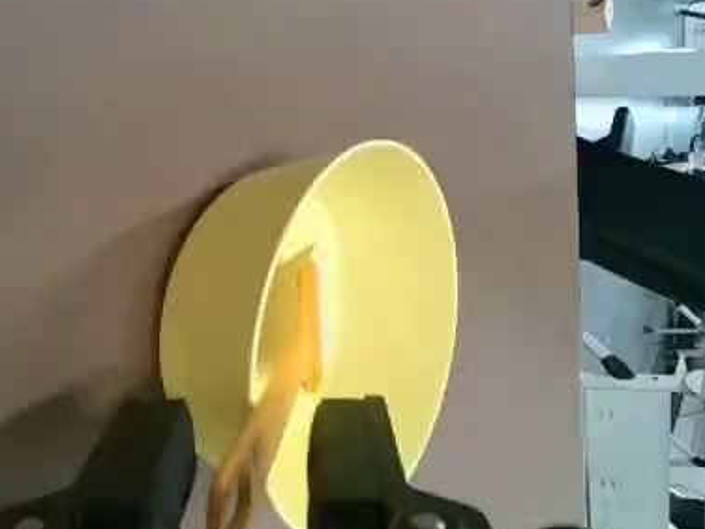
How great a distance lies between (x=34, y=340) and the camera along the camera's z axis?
172mm

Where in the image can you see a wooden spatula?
[284, 368]

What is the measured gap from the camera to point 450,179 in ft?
1.212

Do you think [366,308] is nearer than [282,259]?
No

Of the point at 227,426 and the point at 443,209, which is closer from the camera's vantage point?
the point at 227,426

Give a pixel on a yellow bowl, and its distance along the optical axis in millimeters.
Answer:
[355,289], 274 millimeters

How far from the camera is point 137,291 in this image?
7.81 inches

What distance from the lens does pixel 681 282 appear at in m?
0.919

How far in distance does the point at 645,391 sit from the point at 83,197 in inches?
95.31

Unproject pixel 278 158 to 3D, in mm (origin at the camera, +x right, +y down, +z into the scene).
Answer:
(-26, -37, 246)

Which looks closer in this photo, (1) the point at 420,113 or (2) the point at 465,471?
(1) the point at 420,113

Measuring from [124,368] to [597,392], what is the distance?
243.7 cm

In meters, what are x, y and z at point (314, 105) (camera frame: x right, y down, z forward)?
(-0.014, -0.058, 0.260)

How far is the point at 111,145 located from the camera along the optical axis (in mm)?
184

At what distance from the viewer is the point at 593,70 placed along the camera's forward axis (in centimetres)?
211.7

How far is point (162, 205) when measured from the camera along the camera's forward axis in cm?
20.3

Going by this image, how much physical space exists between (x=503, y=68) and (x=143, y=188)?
279 mm

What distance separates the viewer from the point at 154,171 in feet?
0.651

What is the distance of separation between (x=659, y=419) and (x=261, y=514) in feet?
7.808
